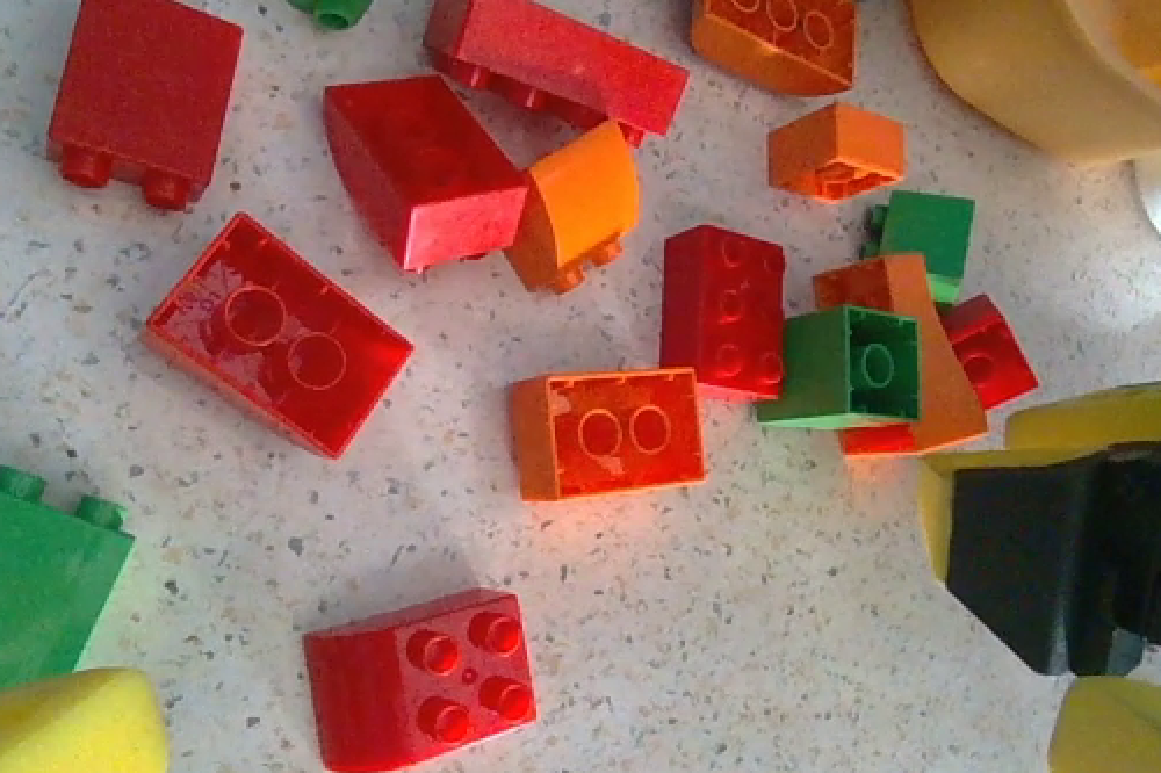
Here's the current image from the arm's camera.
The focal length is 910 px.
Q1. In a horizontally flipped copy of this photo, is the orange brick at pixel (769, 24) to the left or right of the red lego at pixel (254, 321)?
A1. left

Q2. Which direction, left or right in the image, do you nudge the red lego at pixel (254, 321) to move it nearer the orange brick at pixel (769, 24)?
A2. right

